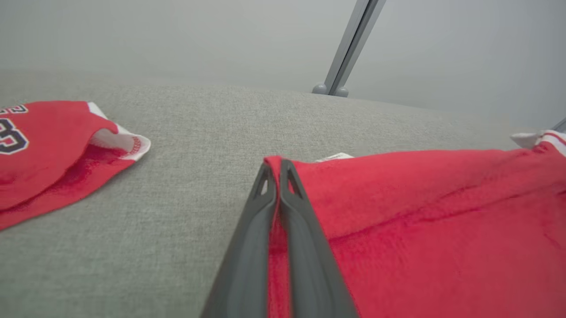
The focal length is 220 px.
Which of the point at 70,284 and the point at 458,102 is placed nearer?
the point at 70,284

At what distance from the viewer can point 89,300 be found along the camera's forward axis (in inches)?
3.96

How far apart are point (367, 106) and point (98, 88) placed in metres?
0.344

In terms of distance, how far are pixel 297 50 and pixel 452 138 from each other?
1.280 feet

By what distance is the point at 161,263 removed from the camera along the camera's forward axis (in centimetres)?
11.8

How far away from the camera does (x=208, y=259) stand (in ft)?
0.410

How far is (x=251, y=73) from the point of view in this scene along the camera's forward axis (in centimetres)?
56.5

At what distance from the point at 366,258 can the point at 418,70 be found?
2.145 ft

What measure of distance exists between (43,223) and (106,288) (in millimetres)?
58

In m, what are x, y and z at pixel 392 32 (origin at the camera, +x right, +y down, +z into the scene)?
(0.275, -0.300, 0.529)

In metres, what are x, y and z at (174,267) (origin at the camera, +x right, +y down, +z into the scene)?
(-0.060, 0.064, 0.119)

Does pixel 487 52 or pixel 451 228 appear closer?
pixel 451 228

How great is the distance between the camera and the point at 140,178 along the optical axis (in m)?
0.152

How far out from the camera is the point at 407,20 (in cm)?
51.0

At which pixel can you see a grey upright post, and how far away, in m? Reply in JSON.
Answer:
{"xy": [349, 44], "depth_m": 0.544}

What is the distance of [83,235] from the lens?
0.392 ft

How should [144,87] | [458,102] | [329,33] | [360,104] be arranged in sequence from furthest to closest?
[458,102] → [329,33] → [360,104] → [144,87]

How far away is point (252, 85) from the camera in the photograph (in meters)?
0.590
